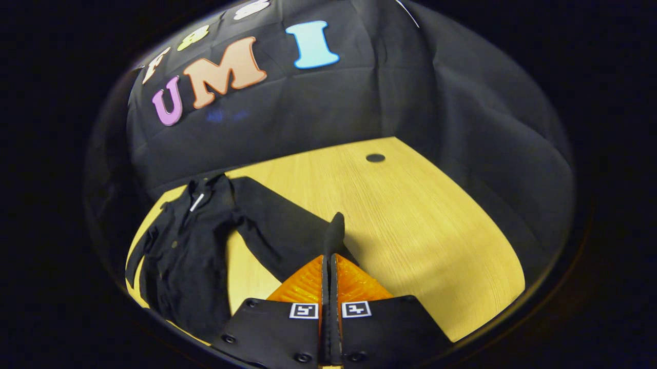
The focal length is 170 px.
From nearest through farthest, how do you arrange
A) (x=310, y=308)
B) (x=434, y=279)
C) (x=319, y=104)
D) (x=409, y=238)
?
(x=310, y=308) < (x=434, y=279) < (x=409, y=238) < (x=319, y=104)

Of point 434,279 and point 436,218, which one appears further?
point 436,218

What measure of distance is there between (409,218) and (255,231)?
0.25 metres

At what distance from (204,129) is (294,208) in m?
0.64

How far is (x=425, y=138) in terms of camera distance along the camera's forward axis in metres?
0.57

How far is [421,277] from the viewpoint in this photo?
0.544 feet

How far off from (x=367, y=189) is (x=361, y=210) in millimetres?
63

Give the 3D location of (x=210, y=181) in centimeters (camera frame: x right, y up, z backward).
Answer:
(-34.0, 6.5, -41.3)

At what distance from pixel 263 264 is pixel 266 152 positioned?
546 millimetres

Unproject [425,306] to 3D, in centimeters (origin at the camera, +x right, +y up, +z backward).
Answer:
(11.7, -14.0, -13.1)

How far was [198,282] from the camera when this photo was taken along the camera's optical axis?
192mm

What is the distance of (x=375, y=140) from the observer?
525 mm

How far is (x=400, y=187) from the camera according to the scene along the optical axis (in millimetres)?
306

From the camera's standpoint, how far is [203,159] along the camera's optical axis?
2.040 feet

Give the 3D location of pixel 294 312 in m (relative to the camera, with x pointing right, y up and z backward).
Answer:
(-0.015, -0.062, -0.064)

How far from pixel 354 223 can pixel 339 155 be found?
0.902 ft

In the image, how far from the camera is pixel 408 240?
0.705 ft

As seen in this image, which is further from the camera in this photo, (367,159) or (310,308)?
(367,159)

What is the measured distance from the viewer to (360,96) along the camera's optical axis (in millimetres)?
470

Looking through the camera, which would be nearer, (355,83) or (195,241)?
(195,241)

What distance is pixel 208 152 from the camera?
606 mm

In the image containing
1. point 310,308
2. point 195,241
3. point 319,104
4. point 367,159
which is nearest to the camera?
point 310,308

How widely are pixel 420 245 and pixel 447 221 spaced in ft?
0.24
